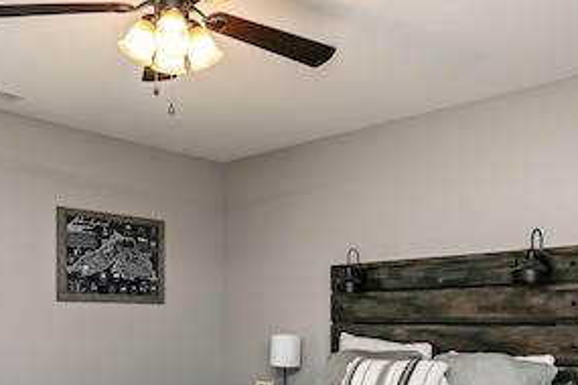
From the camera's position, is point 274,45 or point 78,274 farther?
point 78,274

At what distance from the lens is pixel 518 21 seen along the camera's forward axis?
3132mm

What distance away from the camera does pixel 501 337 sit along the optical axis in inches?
148

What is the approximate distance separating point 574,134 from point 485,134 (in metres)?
0.55

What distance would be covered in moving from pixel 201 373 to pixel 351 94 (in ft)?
8.69

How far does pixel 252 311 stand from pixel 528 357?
2.43 m

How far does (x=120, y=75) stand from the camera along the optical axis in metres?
3.90

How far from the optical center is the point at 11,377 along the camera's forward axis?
4.31 m

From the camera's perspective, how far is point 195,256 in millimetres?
5521

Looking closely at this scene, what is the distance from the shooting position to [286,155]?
5.37 m

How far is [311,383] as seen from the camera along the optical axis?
4877 millimetres

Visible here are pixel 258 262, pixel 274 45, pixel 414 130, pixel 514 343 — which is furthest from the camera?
pixel 258 262

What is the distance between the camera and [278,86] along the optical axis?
4008mm

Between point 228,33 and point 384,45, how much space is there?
1133mm

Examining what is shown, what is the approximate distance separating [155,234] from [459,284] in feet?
7.86

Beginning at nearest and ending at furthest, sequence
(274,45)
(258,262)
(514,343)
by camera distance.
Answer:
(274,45)
(514,343)
(258,262)

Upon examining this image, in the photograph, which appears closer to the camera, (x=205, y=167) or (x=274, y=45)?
(x=274, y=45)

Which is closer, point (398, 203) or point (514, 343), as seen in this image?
point (514, 343)

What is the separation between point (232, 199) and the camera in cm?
575

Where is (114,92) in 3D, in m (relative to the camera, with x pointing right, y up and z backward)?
(-1.02, 0.57, -4.16)

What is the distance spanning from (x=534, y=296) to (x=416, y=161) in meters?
1.24

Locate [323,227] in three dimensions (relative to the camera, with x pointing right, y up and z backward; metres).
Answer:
(0.26, -0.27, -4.99)

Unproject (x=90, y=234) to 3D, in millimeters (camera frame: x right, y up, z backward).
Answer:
(-1398, -308, -4846)
